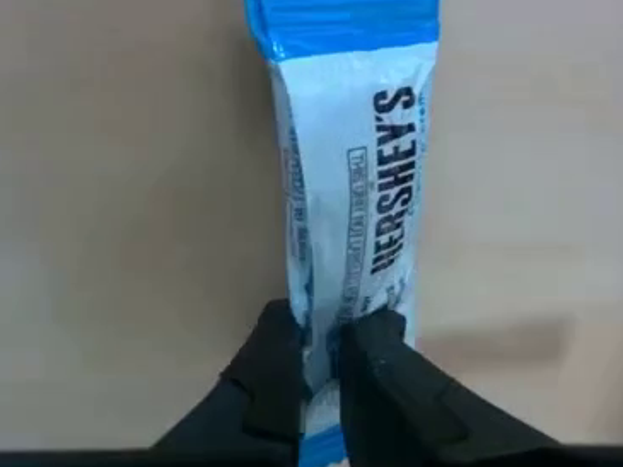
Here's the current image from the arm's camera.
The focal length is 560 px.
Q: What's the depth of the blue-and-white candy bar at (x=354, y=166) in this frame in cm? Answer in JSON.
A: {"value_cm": 8.6}
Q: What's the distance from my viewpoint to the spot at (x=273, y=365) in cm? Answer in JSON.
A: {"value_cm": 7.9}
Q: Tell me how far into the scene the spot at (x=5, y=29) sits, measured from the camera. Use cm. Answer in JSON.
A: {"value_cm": 7.8}
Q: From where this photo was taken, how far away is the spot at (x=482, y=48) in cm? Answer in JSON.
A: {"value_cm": 10.3}
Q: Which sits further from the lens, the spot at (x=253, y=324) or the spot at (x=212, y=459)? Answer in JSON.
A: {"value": "spot at (x=253, y=324)"}
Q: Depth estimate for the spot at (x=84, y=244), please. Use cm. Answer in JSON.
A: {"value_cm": 9.3}
